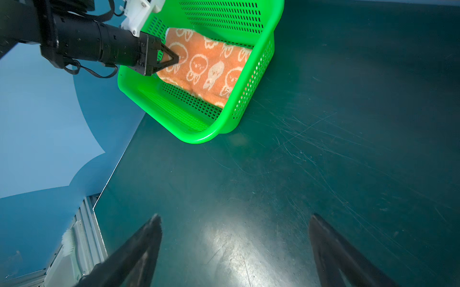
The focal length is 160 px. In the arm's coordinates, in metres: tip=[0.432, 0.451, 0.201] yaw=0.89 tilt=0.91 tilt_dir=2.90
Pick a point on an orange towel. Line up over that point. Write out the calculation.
Orange towel: pixel (206, 71)
Where the gripper would land: (286, 204)
Gap right in the image ≈ -0.132 m
Gap up in the image ≈ 0.249 m
Image right, in the arm's axes = (cos(yaw), sin(yaw)) = (cos(0.89), sin(0.89)) = (0.629, 0.777)
Image up, in the arm's axes = (-sin(yaw), cos(yaw)) = (-0.777, 0.629)
Move = gap right · image right + gap up · image up = -0.132 · (0.629, 0.777) + 0.249 · (-0.777, 0.629) = (-0.277, 0.054) m
Goal = tip + move = (0.432, 0.451) + (-0.277, 0.054) = (0.155, 0.505) m
Length of the move = √((-0.277)² + 0.054²) = 0.282 m
Lined up already (within 0.02 m)? 0.282 ≥ 0.02, so no
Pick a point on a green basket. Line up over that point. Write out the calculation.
Green basket: pixel (241, 23)
Where the gripper would land: (286, 204)
Gap right in the image ≈ -0.040 m
Gap up in the image ≈ 0.307 m
Image right, in the arm's axes = (cos(yaw), sin(yaw)) = (cos(0.89), sin(0.89)) = (0.629, 0.777)
Image up, in the arm's axes = (-sin(yaw), cos(yaw)) = (-0.777, 0.629)
Move = gap right · image right + gap up · image up = -0.040 · (0.629, 0.777) + 0.307 · (-0.777, 0.629) = (-0.264, 0.162) m
Goal = tip + move = (0.432, 0.451) + (-0.264, 0.162) = (0.168, 0.613) m
Length of the move = √((-0.264)² + 0.162²) = 0.310 m
Lined up already (within 0.02 m)? 0.310 ≥ 0.02, so no
